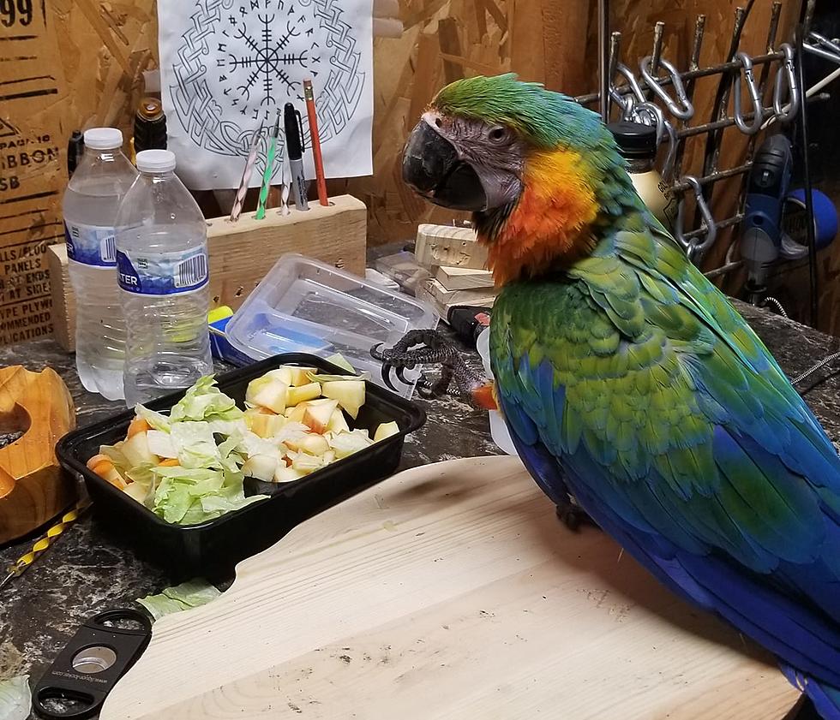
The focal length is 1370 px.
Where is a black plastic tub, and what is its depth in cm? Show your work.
Location: (254, 518)
Edge pixels: (97, 518), (421, 425)
Apparent span = √((421 - 97)² + (518 - 425)²) = 337 px
True span ≈ 20.4 cm
Depth = focal length · true span / apparent span = 1370 · 20.4 / 337 = 82.9 cm
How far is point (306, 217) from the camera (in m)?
1.104
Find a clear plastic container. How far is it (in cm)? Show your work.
Location: (99, 258)
Edge pixels: (96, 127), (99, 392)
Apparent span = √((99 - 96)² + (392 - 127)²) = 265 px
True span ≈ 19.4 cm
Depth = focal length · true span / apparent span = 1370 · 19.4 / 265 = 100.3 cm
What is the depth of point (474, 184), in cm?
81.1
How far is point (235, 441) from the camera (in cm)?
86.5
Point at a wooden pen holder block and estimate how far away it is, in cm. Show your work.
Location: (248, 252)
Edge pixels: (52, 300), (366, 223)
Apparent span = √((366 - 52)² + (300 - 223)²) = 323 px
True span ≈ 25.5 cm
Depth = focal length · true span / apparent span = 1370 · 25.5 / 323 = 108.2 cm
